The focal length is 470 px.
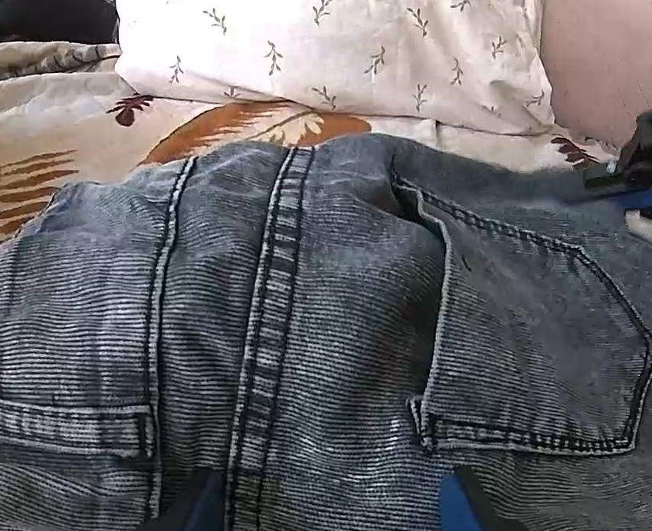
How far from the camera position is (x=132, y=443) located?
96 millimetres

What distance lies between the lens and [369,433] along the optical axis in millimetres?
112

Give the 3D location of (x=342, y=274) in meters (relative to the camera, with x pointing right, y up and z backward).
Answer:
(0.004, -0.002, -0.129)

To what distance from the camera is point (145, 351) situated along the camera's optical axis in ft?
0.351

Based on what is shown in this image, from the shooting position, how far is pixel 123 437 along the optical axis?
0.097 m

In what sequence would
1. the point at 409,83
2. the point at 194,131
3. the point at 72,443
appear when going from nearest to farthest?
the point at 72,443, the point at 194,131, the point at 409,83

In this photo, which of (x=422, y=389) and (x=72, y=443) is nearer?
(x=72, y=443)

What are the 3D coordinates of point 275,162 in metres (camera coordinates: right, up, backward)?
(-0.017, 0.036, -0.162)

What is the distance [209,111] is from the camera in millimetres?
339

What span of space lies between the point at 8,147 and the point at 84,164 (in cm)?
8.0

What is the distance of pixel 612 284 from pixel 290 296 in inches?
6.02

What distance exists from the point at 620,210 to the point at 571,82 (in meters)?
0.316

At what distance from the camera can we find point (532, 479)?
0.392 ft

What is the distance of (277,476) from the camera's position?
10.3 cm

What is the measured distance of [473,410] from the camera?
0.122 metres

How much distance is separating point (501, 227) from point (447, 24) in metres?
0.236

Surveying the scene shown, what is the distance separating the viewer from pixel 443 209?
17.1cm

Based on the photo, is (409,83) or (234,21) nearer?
(234,21)

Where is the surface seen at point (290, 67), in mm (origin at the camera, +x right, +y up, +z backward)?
(-26, 149, -330)

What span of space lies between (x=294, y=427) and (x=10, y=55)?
0.434 meters

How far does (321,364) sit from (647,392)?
142 mm

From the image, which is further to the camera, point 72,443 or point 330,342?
point 330,342

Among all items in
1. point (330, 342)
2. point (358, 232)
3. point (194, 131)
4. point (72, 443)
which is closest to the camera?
point (72, 443)
